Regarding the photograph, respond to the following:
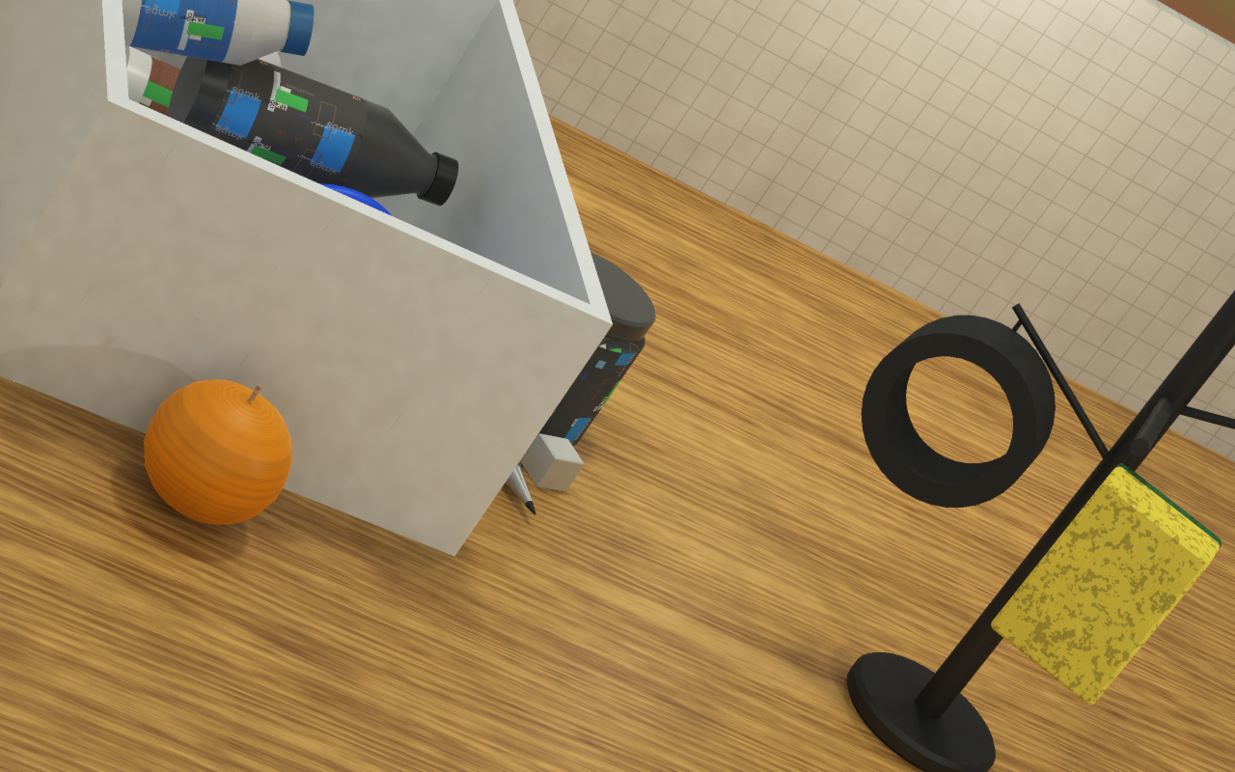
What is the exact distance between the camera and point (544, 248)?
1737 mm

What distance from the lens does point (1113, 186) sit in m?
2.426

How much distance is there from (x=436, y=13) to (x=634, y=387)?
0.280 m

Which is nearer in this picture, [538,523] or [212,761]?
[212,761]

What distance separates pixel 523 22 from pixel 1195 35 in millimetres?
522

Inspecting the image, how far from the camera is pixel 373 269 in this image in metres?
1.603

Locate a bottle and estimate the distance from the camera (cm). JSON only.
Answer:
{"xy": [219, 28], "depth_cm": 172.3}

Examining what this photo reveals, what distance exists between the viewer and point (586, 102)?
2340 millimetres

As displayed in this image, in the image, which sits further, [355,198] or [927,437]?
[927,437]

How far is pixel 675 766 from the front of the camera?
1.662 m

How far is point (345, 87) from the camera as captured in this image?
197.7 centimetres

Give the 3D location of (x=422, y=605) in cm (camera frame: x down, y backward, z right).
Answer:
(11.8, -165.1, -10.5)

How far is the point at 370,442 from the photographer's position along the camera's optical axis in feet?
5.453

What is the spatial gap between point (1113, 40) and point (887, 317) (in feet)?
0.906

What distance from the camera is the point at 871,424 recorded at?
1771mm

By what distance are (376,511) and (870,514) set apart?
19.38 inches

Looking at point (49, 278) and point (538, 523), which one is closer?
point (49, 278)

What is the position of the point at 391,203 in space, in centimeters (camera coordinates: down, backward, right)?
(-11.9, -199.1, -14.7)
